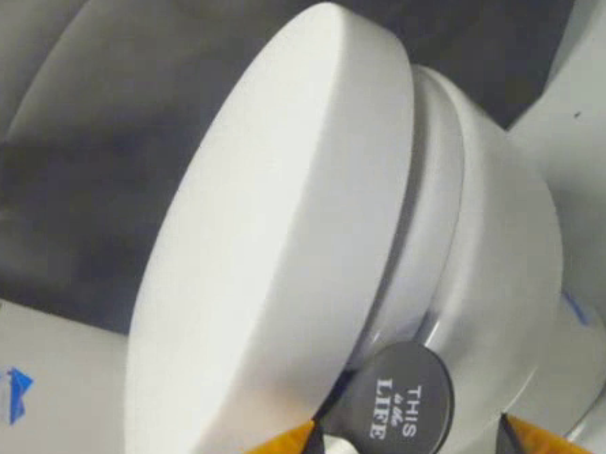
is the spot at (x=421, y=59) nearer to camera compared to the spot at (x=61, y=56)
No.
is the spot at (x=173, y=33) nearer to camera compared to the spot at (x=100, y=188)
Yes.
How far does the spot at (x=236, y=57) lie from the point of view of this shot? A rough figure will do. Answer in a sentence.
The spot at (x=236, y=57) has a depth from the camera of 57 centimetres.
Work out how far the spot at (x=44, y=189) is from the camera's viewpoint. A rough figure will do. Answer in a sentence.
The camera depth at the spot at (x=44, y=189) is 63 centimetres.
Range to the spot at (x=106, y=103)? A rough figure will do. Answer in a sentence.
Relative to the camera, the spot at (x=106, y=103) sits at a depth of 58 centimetres.
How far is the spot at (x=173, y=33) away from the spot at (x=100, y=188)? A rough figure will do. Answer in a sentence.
The real-world distance between the spot at (x=173, y=33) and the spot at (x=100, y=188) is approximately 29 centimetres.
